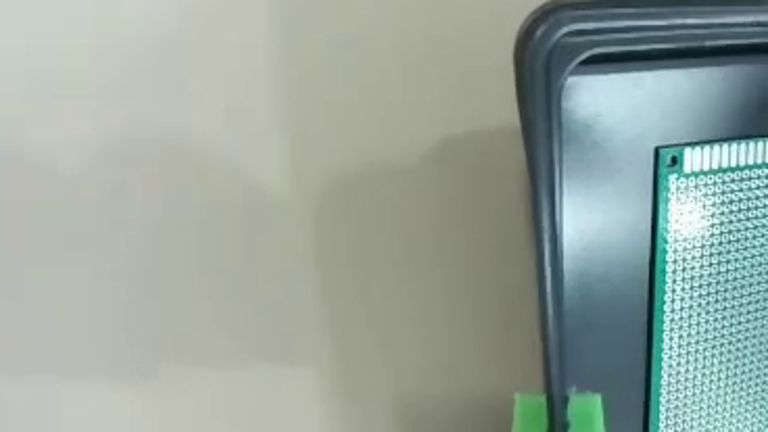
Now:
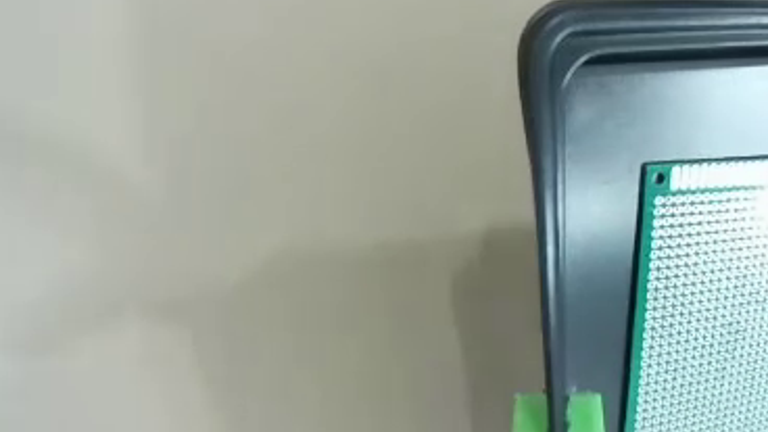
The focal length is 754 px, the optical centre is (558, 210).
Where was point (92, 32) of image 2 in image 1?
out of view
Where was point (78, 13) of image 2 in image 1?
out of view
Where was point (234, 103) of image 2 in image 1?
out of view
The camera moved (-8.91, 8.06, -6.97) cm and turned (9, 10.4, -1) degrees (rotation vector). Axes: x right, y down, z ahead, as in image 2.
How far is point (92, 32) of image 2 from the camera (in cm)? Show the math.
Same point in image 1: out of view, so can't triangulate
Estimated depth ≈ 15.2 cm
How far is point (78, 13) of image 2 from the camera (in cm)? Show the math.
Same point in image 1: out of view, so can't triangulate
Estimated depth ≈ 15.0 cm
